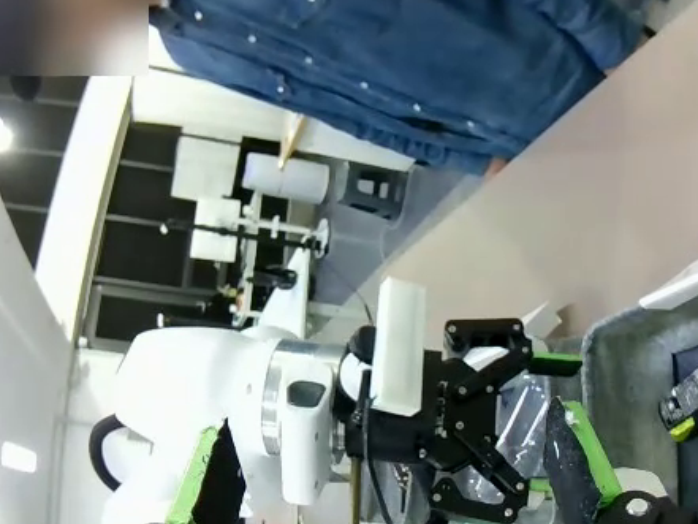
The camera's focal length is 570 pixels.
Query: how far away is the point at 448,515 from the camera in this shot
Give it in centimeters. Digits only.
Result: 36.5
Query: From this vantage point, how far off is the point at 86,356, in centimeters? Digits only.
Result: 571.5
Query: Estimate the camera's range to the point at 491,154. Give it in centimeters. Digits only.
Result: 105.4
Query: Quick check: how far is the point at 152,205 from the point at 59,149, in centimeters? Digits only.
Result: 128.7
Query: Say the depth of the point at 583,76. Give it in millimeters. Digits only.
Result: 815
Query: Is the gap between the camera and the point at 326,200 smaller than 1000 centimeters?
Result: yep
